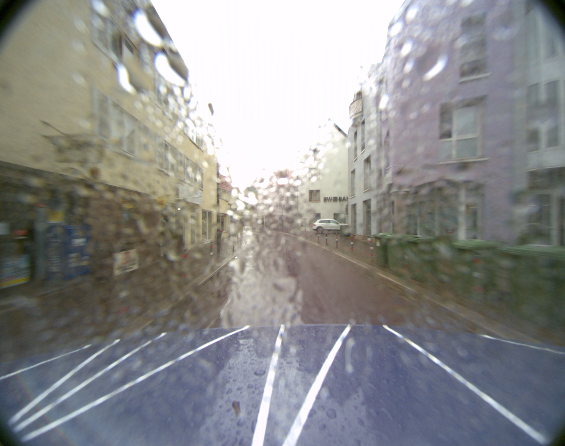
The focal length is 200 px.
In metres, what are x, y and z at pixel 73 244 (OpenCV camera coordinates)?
(-4.92, 0.45, 4.65)

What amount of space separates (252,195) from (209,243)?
2539cm

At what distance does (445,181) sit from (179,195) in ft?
36.7

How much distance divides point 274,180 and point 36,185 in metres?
36.6

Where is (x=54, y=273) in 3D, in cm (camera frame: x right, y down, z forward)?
(-504, 106, 436)

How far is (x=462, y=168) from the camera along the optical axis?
23.0 ft

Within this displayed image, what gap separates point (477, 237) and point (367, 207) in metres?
7.06

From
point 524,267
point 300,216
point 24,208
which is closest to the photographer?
point 524,267

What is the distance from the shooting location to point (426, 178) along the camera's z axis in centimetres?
742

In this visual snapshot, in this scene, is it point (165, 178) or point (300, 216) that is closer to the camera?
point (165, 178)

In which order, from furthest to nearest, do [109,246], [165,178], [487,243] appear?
[165,178], [487,243], [109,246]

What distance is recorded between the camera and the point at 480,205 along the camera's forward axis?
712 cm

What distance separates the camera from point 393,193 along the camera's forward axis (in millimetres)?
7707

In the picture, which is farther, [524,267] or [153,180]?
[153,180]

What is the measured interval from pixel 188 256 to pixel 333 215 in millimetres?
21272

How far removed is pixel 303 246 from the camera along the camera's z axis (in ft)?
41.5

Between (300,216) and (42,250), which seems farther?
(300,216)

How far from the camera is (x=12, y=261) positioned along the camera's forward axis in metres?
4.20

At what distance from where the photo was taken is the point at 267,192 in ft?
126

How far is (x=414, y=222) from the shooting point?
33.0 ft

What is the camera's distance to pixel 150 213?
777 centimetres

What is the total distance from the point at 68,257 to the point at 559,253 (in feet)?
56.2

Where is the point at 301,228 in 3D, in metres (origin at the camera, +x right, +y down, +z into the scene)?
(2.49, 0.53, 28.25)
